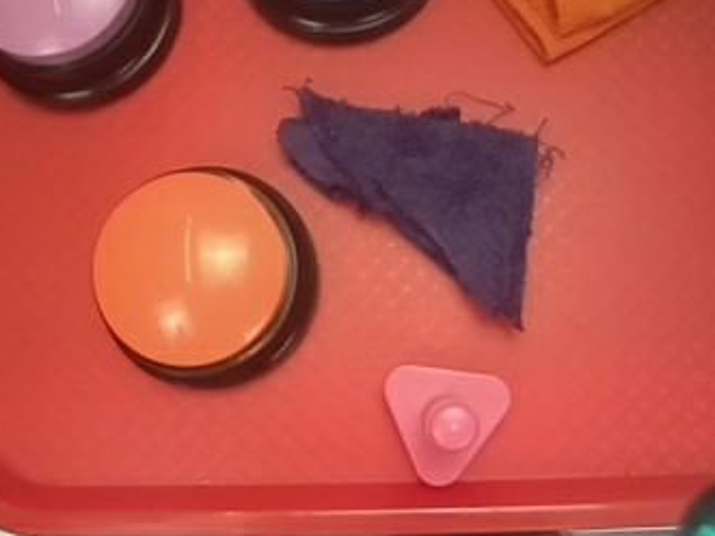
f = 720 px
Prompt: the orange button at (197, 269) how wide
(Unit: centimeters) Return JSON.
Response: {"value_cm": 7.6}

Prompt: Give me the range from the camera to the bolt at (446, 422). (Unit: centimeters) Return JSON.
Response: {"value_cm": 27.0}

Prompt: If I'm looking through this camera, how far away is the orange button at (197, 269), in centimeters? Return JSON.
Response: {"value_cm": 25.1}

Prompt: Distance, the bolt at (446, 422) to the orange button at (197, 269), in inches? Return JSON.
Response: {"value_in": 4.2}

